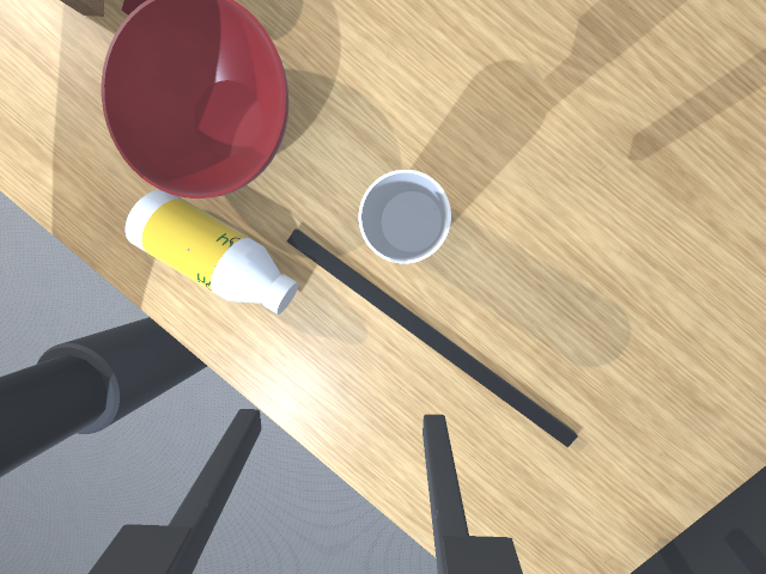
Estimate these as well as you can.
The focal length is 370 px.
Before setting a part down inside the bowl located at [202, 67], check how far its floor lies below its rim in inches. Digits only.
1.9
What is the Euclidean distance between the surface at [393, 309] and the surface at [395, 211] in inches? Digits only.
3.1
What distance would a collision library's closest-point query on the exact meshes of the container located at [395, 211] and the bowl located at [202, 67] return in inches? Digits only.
3.1
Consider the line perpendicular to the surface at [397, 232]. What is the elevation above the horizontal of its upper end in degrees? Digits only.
90
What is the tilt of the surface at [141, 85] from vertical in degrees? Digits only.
36
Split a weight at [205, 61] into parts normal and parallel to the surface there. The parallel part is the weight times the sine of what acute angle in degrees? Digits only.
40
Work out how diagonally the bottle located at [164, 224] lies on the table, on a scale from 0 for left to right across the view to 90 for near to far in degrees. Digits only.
30
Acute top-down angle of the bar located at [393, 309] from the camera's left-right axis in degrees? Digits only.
36
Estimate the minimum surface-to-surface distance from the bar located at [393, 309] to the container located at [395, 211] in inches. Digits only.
1.4
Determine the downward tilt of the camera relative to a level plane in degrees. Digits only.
79
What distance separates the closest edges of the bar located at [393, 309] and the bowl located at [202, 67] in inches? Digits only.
2.0
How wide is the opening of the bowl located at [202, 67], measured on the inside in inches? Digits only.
5.3
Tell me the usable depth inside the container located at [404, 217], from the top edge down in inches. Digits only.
3.4
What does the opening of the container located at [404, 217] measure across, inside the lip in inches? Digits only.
1.9
